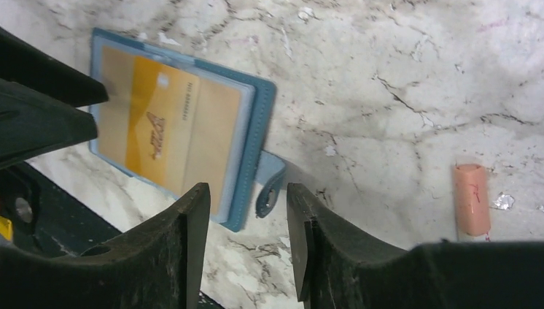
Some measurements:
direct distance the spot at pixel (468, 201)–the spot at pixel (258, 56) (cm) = 12.8
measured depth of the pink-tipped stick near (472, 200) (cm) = 14.0
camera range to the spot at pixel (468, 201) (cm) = 14.1
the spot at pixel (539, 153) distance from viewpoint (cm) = 13.5
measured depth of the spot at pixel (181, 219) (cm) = 9.9
